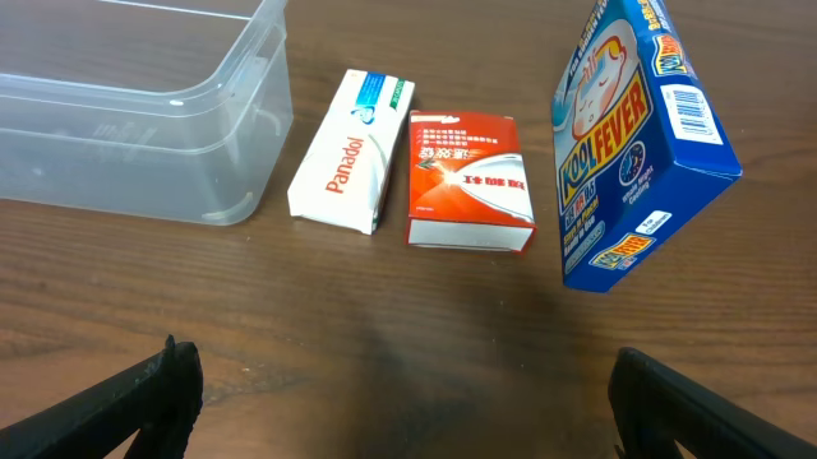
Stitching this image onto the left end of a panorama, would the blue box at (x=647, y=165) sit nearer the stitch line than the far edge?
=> Yes.
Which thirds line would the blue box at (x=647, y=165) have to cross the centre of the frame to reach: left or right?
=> Left.
